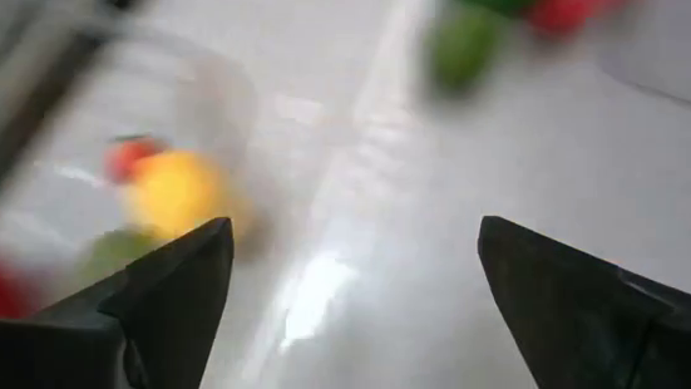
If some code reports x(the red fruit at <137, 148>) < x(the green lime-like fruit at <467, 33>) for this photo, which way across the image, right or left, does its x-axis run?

Right

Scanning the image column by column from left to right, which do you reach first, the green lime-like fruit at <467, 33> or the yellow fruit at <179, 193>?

The yellow fruit

